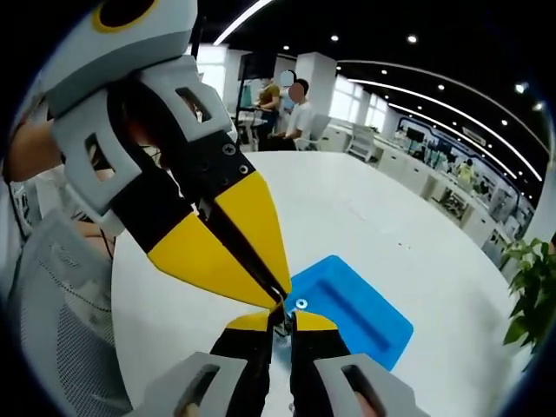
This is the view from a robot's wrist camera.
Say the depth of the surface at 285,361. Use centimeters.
Roughly 17.2 centimeters
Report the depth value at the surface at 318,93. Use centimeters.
Roughly 314.2 centimeters
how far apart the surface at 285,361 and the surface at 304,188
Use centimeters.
Roughly 45.7 centimeters
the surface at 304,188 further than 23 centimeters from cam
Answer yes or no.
Yes
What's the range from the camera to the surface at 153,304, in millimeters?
Roughly 193 millimeters
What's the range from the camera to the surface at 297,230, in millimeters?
Roughly 378 millimeters
